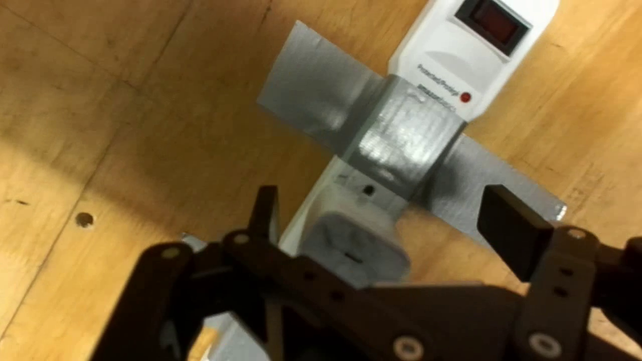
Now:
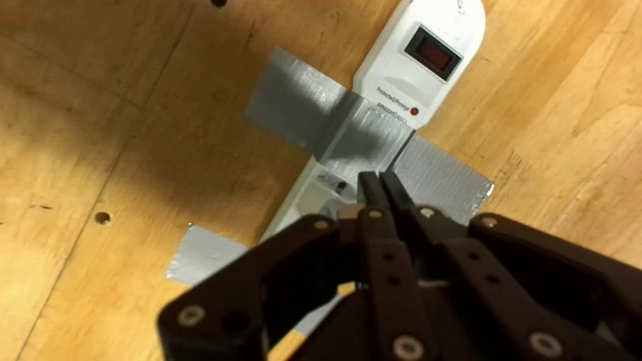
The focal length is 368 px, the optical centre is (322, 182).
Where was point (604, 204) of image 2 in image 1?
out of view
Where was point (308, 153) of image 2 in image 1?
[331, 152]
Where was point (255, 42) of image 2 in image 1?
[272, 17]
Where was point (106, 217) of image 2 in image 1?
[89, 219]
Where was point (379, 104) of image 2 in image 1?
[420, 86]
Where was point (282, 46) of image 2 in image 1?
[304, 22]
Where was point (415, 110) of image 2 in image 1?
[467, 96]
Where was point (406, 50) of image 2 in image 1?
[457, 15]
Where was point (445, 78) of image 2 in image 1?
[508, 53]
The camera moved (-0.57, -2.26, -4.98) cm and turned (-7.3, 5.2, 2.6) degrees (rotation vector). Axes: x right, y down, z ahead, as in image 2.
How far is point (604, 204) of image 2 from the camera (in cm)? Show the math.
In image 1: out of view, so can't triangulate
Depth ~ 29.9 cm
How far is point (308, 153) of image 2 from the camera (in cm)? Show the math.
In image 1: (331, 152)
Lens distortion: small
With the camera's turn undone = (331, 152) rotated by (7.3, -5.2, -2.6) degrees = (295, 104)
Shift in y = 104 - 153 = -49 px
Pixels from centre = 104 - 182 = -78 px
Depth = (focal length * move down - pixels from centre * move ahead) / shift = (368 * (-2.26) - (-78) * (-4.98)) / (-49) = (-831.68 - 388.44) / (-49) = -1220.12 / (-49) = 24.9 cm
